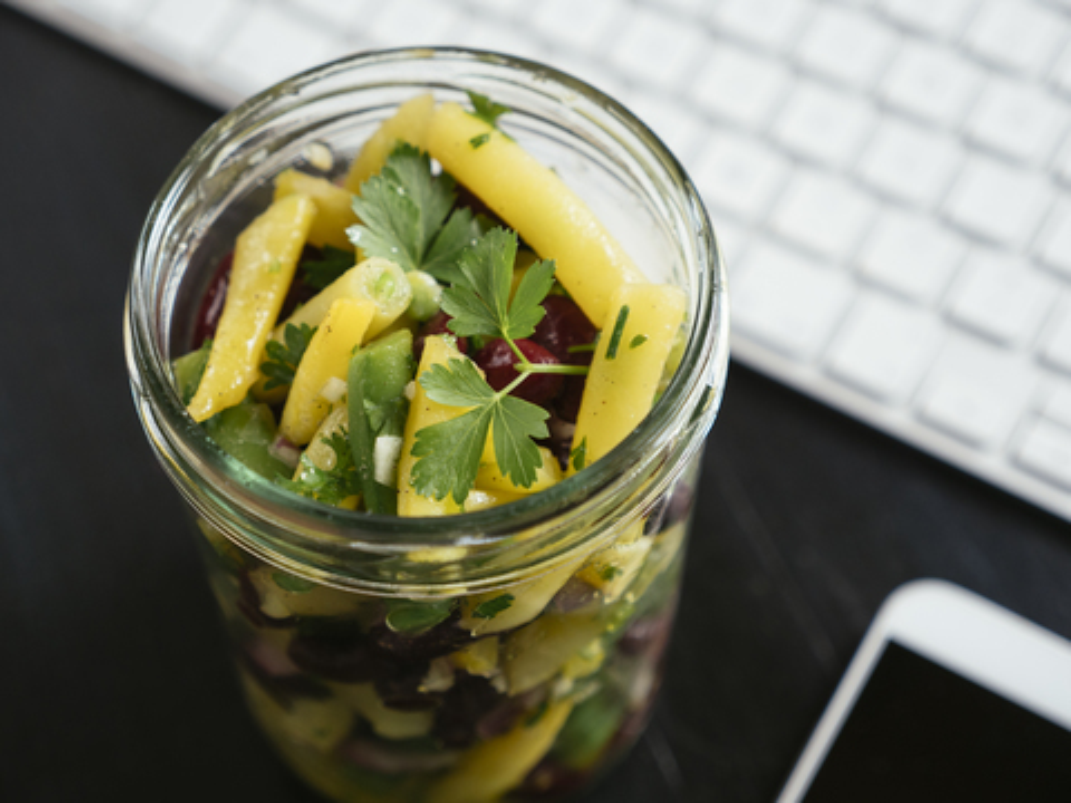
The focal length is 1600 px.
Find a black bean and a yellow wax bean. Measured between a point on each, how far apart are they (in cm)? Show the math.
Black bean: at (333, 656), depth ≈ 21.0 cm
Yellow wax bean: at (253, 302), depth ≈ 20.5 cm
Difference across the image ≈ 4.7 cm
Depth difference = 21.0 - 20.5 = 0.5 cm
Distance = sqrt(difference across the image^2 + depth difference^2) = sqrt(4.7^2 + 0.5^2) = 4.7 cm
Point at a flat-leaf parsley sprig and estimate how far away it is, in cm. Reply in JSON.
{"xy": [471, 389], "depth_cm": 19.0}
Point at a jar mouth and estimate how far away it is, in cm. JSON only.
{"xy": [451, 529], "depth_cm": 18.0}
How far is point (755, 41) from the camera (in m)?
0.310
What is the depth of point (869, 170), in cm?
30.5
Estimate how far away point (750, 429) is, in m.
0.305
